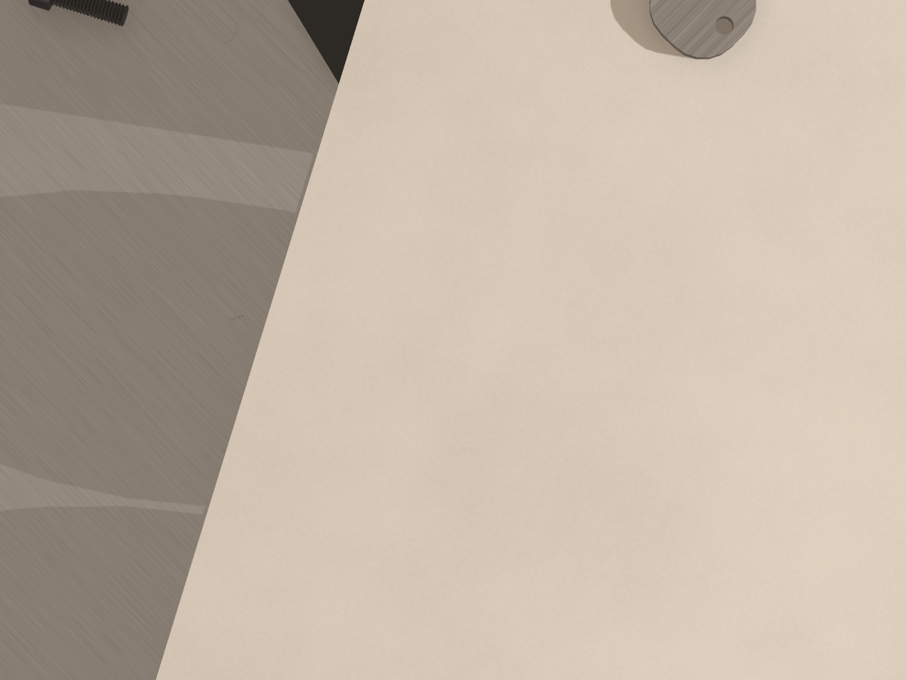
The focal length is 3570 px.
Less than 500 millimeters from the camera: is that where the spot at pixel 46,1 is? no
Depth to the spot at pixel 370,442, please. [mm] 771
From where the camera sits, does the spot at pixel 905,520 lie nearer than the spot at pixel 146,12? yes
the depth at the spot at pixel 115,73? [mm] 946
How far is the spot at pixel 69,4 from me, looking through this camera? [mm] 941
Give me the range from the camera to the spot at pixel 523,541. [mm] 770
